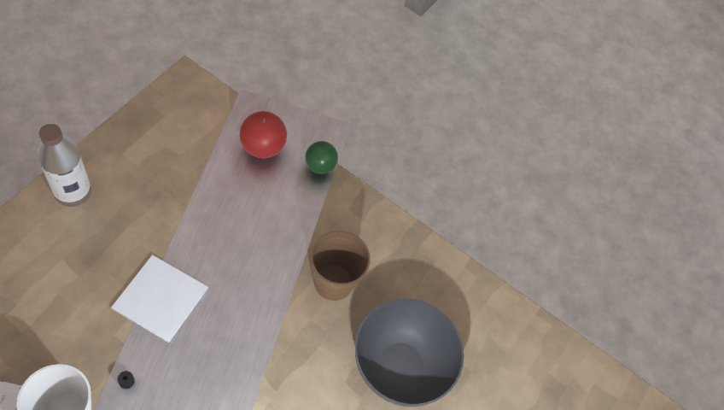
more distant of the ball at (x=321, y=157) / the gear at (x=125, y=379) ... The ball
more distant of the spot at (x=153, y=313) / the spot at (x=35, y=162) ... The spot at (x=35, y=162)
more distant of the bottle at (x=63, y=166) / the spot at (x=474, y=142) ... The spot at (x=474, y=142)
more distant of the cup at (x=338, y=263) / the spot at (x=672, y=106) ... The spot at (x=672, y=106)
more distant of the spot at (x=413, y=404) / the spot at (x=72, y=100) ... The spot at (x=72, y=100)
camera depth of the spot at (x=340, y=252) ... 1.19 meters
distance from the gear at (x=125, y=379) to the bottle at (x=63, y=166) ... 0.33 meters
